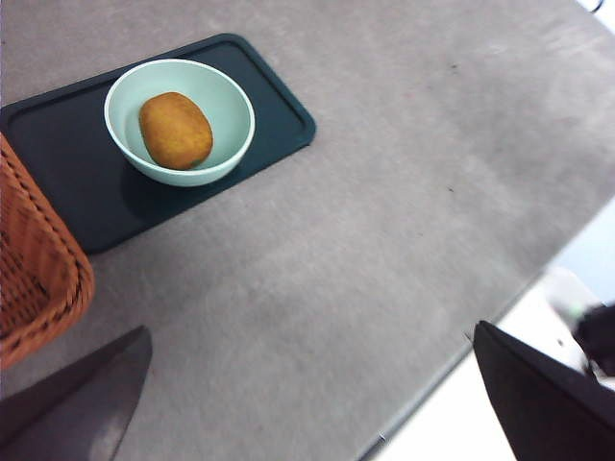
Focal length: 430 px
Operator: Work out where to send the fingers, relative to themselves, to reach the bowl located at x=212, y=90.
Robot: That's 0.097m left, 0.051m up and 0.327m forward.
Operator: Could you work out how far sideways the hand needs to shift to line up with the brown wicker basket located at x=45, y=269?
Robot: It comes to 0.193m left.
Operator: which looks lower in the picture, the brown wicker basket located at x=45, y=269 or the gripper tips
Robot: The gripper tips are lower in the picture.
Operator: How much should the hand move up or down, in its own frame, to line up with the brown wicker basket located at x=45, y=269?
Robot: Move the gripper 0.064m down.
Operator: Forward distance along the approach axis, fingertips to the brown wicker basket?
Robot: Approximately 0.178m.
